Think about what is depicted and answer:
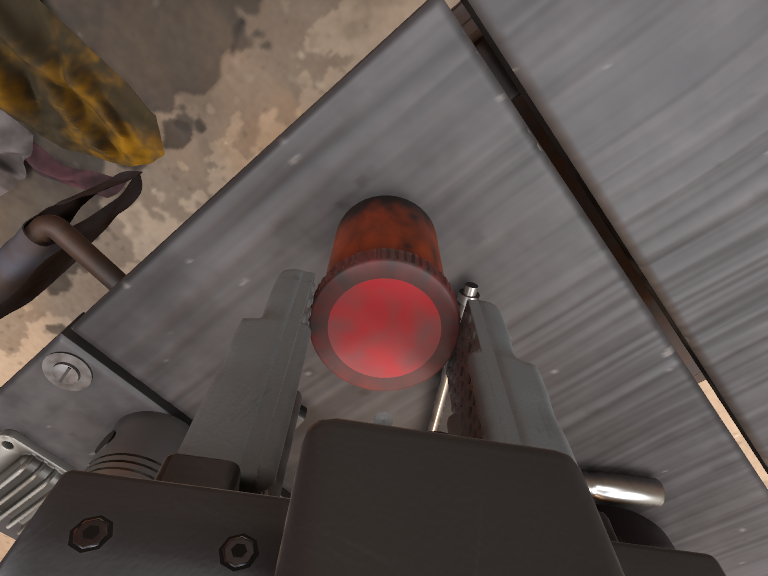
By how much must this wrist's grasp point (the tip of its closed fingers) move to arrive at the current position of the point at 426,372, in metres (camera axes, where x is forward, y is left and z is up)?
(0.000, -0.013, -0.016)

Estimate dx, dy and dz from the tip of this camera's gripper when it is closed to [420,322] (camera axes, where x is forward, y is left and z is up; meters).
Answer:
(-0.007, -0.011, 0.001)

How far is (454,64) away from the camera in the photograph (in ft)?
0.580

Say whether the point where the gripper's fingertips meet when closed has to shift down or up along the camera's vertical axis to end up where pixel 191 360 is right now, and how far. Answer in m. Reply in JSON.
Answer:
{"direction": "down", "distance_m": 0.024}

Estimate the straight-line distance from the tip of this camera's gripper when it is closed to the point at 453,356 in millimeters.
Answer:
24

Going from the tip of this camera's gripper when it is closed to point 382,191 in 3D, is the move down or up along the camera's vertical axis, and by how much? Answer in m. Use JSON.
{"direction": "up", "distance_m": 0.050}

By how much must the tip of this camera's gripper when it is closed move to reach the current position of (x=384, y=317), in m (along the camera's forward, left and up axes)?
(-0.008, 0.000, 0.002)

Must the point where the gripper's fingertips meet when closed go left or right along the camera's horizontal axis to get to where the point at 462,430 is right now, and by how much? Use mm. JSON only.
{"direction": "right", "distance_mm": 21}

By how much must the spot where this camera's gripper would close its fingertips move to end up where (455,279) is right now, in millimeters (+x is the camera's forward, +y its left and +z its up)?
(61, -31, 15)

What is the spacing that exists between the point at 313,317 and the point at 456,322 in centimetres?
4.3

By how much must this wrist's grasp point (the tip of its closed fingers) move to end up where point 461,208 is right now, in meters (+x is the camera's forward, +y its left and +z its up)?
(0.045, -0.031, 0.043)

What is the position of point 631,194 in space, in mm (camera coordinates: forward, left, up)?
(199, -98, 37)

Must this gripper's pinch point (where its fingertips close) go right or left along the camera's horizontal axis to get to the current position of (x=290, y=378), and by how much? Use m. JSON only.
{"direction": "left", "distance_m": 0.020}

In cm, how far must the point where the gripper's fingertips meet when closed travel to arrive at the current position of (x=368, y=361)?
1.3

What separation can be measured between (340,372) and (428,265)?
0.044 meters

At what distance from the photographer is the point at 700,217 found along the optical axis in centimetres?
20.4

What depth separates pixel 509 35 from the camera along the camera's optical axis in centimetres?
17.2

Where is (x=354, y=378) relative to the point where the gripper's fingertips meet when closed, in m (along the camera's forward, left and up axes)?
(0.002, 0.009, -0.018)

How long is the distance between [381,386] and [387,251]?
0.044m

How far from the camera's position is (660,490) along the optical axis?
26.7 cm
